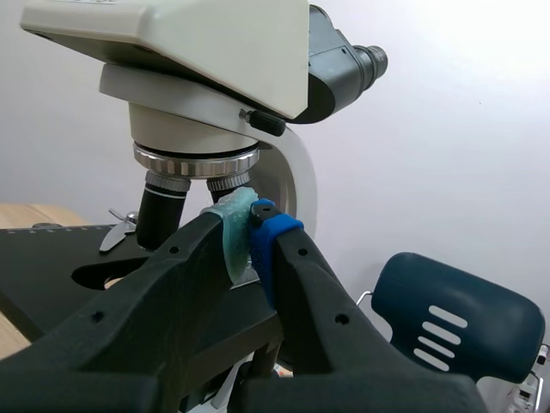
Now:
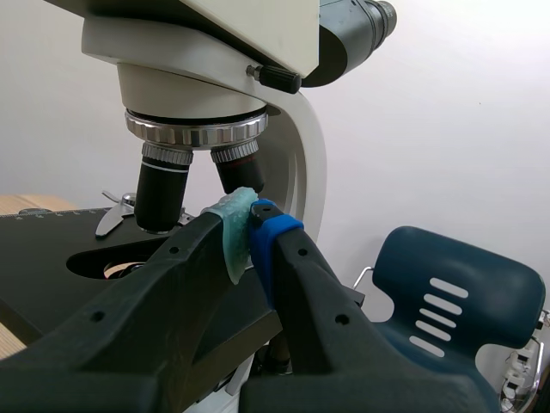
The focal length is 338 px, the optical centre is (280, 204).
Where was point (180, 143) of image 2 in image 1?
[179, 173]
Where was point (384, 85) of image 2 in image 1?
[389, 113]
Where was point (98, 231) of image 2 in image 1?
[102, 247]
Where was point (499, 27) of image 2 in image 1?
[501, 62]
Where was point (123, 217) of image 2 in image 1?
[125, 234]
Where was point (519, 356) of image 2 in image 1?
[521, 392]
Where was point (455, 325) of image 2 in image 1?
[453, 355]
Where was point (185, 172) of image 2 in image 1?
[182, 198]
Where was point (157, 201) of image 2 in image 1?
[156, 223]
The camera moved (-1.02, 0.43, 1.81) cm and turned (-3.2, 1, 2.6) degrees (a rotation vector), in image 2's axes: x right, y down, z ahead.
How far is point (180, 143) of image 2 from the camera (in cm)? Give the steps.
In image 1: (179, 173)
Lens distortion: small
With the camera's turn undone = (179, 173) rotated by (3.2, -1, -2.6) degrees = (170, 158)
Disparity in y = 158 - 143 = 15 px
Pixels from centre = 158 - 204 = -46 px
Depth = (focal length · move down - pixels from centre · move ahead) / disparity = (338 · 0.43 - (-46) · 1.81) / 15 = (145.34 - (-83.26)) / 15 = 228.6 / 15 = 15.2 cm
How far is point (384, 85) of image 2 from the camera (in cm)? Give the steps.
In image 1: (389, 113)
Lens distortion: small
With the camera's turn undone = (389, 113) rotated by (3.2, -1, -2.6) degrees = (380, 88)
Disparity in x = 380 - 384 = -4 px, too small to triangulate
Depth ≈ 107.3 cm
